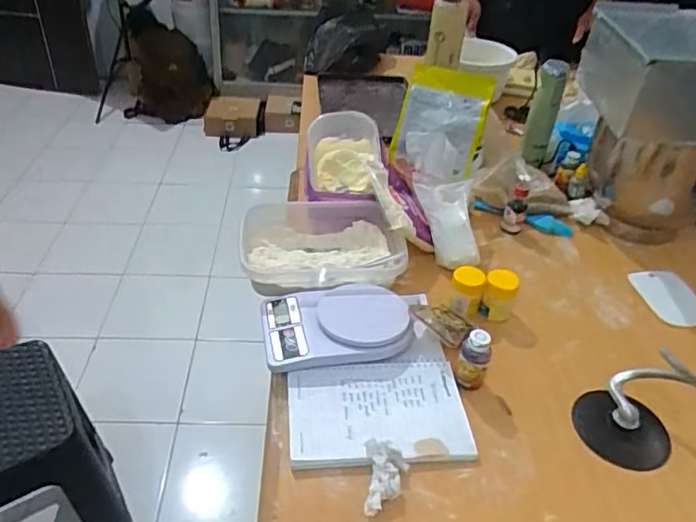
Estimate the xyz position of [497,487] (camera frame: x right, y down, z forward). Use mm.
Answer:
(162, 247, 627)

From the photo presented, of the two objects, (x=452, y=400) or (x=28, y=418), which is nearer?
(x=452, y=400)

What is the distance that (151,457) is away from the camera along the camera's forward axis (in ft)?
4.678

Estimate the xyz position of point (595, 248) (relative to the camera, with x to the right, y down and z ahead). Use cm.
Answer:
(42.2, -2.2, 98.0)

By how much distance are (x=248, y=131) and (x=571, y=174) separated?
6.695 ft

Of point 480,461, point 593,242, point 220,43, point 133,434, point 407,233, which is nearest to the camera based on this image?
point 480,461

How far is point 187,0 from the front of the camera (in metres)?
2.280

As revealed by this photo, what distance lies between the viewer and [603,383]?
0.738 metres

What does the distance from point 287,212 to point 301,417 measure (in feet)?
1.221

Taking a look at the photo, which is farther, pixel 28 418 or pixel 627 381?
pixel 28 418

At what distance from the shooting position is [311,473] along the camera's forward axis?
2.046 feet

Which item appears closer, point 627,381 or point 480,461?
point 480,461

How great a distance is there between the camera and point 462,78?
3.352ft

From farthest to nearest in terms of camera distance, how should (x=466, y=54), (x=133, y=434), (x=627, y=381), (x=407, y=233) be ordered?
(x=133, y=434), (x=466, y=54), (x=407, y=233), (x=627, y=381)

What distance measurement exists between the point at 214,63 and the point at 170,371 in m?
1.648

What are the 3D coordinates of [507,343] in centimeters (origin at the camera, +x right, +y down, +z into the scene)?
(22.1, 11.4, 79.7)

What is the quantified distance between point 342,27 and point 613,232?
0.916 meters

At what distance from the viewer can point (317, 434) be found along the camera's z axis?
648mm

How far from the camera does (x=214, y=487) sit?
1.377 meters

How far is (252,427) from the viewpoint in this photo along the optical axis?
149.3 cm

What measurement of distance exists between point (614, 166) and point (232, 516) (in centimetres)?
109.9

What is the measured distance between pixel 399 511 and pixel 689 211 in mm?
707

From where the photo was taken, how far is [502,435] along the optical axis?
0.678m
